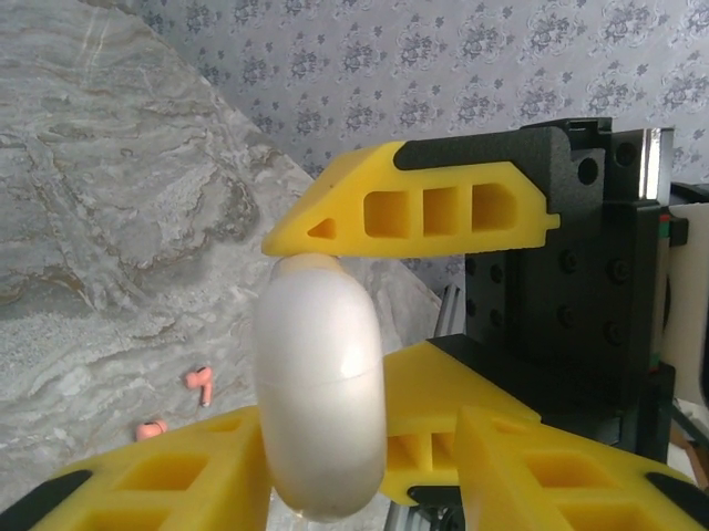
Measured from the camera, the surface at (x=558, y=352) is 12.7 centimetres away.
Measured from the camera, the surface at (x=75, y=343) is 32.4 centimetres away.
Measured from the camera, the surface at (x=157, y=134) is 51.2 centimetres away.
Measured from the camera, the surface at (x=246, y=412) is 8.6 centimetres away.
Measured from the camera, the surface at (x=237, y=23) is 66.2 centimetres away.
